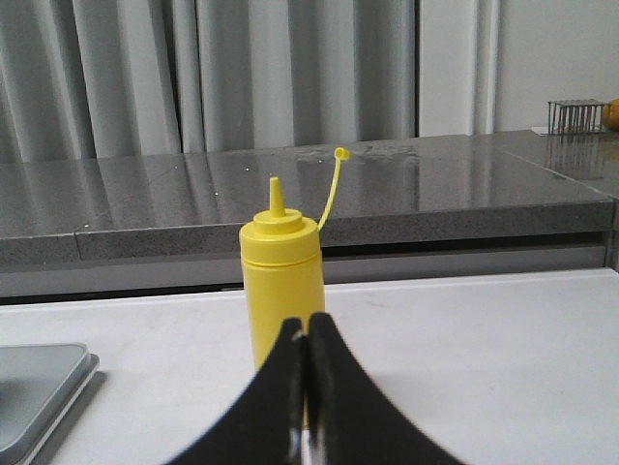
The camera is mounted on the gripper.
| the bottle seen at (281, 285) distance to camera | 35.6 cm |
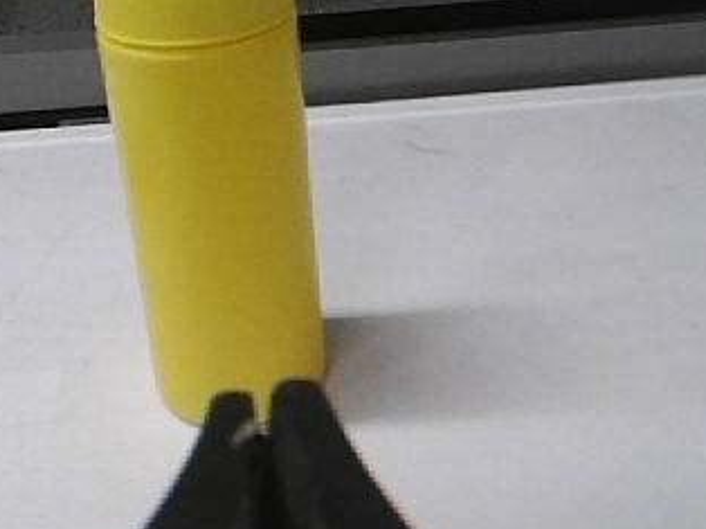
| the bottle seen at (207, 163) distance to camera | 34.1 cm |
